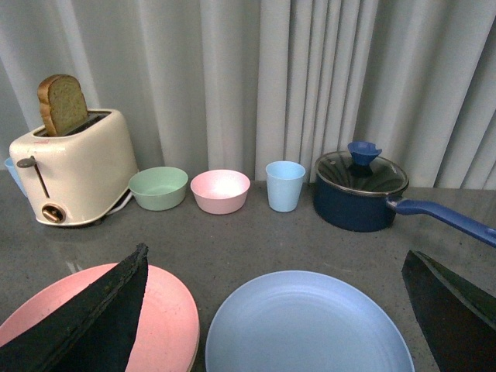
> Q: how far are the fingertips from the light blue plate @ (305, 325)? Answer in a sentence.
The gap from the gripper tips to the light blue plate @ (305, 325) is around 33.0 centimetres.
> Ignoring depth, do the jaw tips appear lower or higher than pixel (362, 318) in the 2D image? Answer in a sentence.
The jaw tips are higher in the 2D image.
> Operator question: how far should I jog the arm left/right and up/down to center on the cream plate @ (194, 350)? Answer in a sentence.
Lining up the fingers on the cream plate @ (194, 350) means moving them 6.7 centimetres to the left and 24.8 centimetres down.
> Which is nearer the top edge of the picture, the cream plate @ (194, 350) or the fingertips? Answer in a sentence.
The fingertips are nearer the top of the picture than the cream plate @ (194, 350).
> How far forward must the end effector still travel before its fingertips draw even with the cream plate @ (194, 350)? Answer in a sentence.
In the pointing direction, the distance still to close between the jaws and the cream plate @ (194, 350) is 12.5 centimetres.
